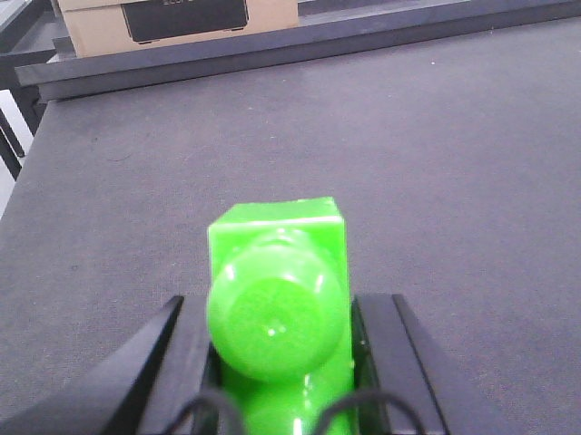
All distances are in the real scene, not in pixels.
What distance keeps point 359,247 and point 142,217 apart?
306 millimetres

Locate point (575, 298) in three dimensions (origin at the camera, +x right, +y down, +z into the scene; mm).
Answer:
(307, 105, 470)

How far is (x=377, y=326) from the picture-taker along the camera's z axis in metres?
0.097

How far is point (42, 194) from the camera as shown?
27.60 inches

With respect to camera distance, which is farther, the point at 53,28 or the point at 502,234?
the point at 53,28

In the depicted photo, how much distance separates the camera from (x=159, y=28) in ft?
3.008

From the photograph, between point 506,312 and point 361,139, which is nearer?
point 506,312

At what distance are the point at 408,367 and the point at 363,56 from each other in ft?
3.238

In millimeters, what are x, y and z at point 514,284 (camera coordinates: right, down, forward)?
(254, 94, 491)

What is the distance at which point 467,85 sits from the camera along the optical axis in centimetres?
85.1

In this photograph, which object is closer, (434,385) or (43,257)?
(434,385)

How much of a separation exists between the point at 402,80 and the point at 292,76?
223 mm

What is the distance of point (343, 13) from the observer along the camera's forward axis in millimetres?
1120

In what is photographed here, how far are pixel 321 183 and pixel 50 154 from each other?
1.587 feet

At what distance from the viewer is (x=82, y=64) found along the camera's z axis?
90.6cm

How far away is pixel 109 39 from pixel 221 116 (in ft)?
0.969

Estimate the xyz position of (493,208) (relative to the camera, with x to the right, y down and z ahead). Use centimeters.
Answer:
(27.7, 1.4, 58.7)

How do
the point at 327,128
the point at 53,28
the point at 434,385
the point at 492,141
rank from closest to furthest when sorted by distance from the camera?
the point at 434,385
the point at 492,141
the point at 327,128
the point at 53,28

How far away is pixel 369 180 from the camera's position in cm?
65.6

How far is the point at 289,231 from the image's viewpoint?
10.2 centimetres

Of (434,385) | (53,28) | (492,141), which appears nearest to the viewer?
(434,385)

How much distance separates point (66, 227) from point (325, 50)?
0.657 metres

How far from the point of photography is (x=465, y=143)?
707mm
